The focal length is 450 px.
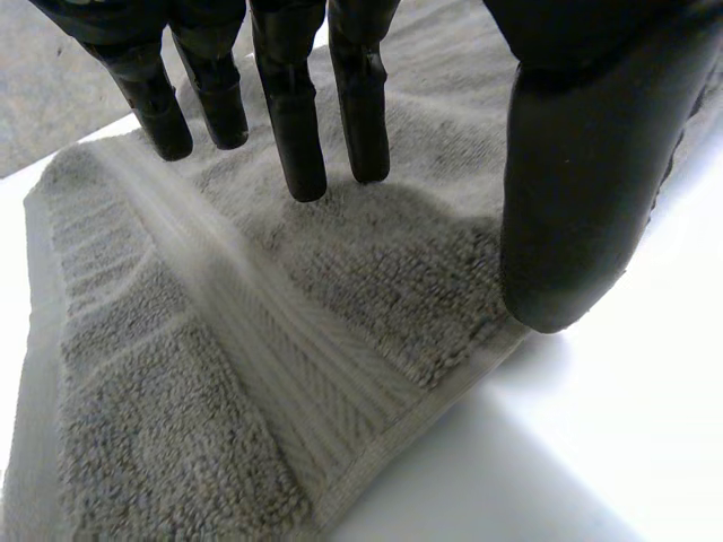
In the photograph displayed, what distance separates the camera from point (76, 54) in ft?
1.892

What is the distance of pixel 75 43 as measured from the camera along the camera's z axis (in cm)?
57.2

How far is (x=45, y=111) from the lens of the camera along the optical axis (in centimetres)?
58.3

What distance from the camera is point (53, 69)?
0.571 metres

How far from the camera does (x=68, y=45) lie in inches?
22.42

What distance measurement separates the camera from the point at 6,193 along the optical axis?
53.0 cm

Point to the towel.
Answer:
(202, 374)

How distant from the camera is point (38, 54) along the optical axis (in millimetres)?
558
